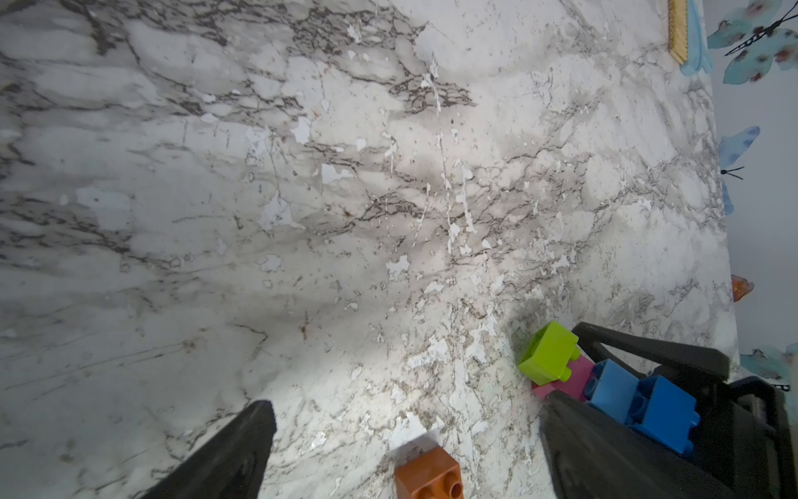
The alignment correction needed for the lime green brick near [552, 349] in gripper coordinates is 10cm right and 5cm down.
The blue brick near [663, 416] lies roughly 15cm from the fingertips.
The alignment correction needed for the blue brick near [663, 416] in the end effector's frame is 14cm right and 5cm down.
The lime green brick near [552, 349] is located 13cm from the end effector's fingertips.
